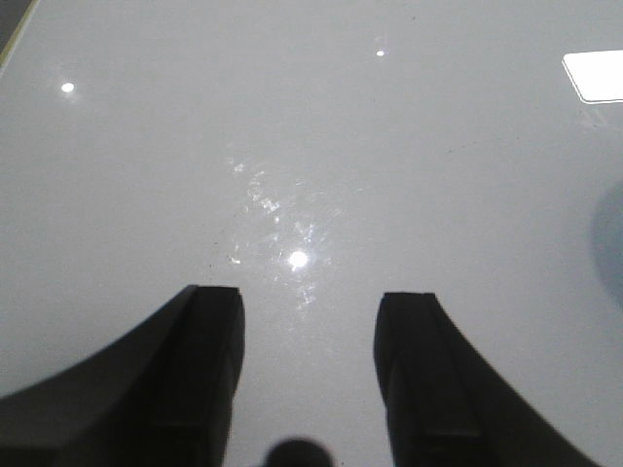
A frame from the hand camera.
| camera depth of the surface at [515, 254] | 14.4 in |
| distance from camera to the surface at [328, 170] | 16.8 in |
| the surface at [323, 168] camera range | 16.9 in |
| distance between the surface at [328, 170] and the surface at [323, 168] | 0.2 in |
